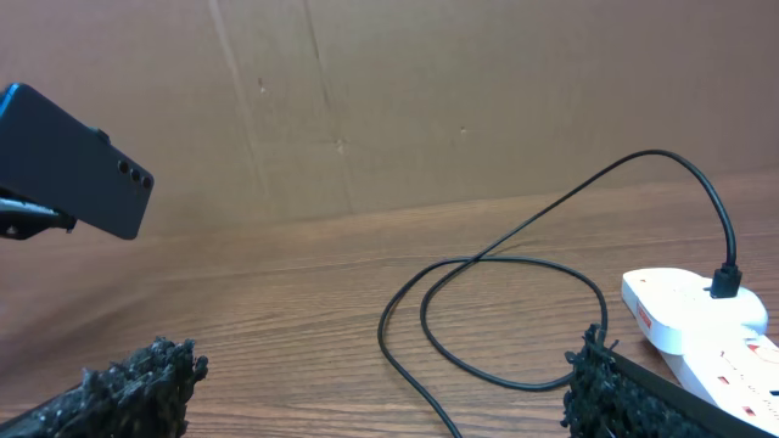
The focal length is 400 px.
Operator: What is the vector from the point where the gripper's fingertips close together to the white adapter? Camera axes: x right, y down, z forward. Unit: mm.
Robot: 212, 40, 165
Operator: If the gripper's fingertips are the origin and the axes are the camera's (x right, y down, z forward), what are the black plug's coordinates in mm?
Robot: 228, 8, 167
